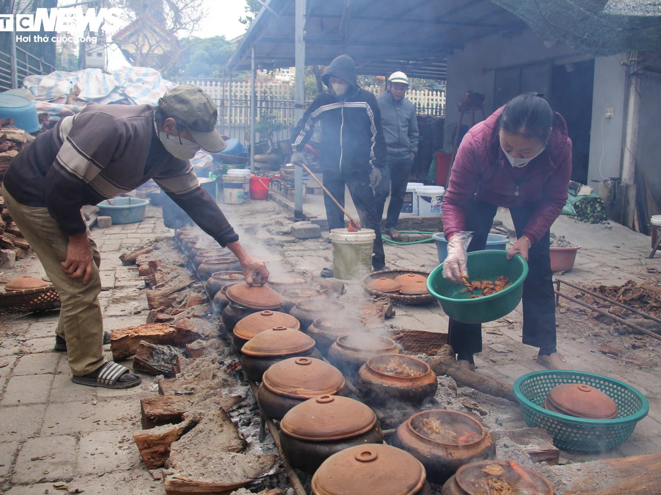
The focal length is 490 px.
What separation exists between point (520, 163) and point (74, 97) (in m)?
12.4

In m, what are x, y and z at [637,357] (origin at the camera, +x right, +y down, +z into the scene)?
(2.32, 0.83, 3.63)

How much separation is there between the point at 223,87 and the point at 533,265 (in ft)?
52.0

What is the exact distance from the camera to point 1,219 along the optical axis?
609 centimetres

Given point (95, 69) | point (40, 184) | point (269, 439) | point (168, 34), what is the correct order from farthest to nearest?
point (168, 34)
point (95, 69)
point (40, 184)
point (269, 439)

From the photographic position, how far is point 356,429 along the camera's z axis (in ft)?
6.10

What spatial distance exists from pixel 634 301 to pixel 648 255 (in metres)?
2.71

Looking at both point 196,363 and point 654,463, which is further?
point 196,363

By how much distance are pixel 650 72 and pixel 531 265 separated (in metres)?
7.06

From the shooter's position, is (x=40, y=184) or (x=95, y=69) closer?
(x=40, y=184)

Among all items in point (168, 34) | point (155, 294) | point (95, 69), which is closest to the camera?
point (155, 294)

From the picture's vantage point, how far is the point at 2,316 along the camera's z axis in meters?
4.38

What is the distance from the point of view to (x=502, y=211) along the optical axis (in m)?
9.54

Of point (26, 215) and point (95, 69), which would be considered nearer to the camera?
point (26, 215)

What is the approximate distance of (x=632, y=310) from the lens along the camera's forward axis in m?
3.77

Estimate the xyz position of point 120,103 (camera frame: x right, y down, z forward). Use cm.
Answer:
(-557, -384, 1303)

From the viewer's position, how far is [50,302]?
4.40m

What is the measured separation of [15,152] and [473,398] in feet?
23.3

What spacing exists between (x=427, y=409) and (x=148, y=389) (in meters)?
1.83

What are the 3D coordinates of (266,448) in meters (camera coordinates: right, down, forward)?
(-0.30, 0.93, 2.26)

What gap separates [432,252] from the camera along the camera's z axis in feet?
23.2

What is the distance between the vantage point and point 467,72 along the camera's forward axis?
12.7 metres

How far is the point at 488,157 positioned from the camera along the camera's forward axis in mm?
2778
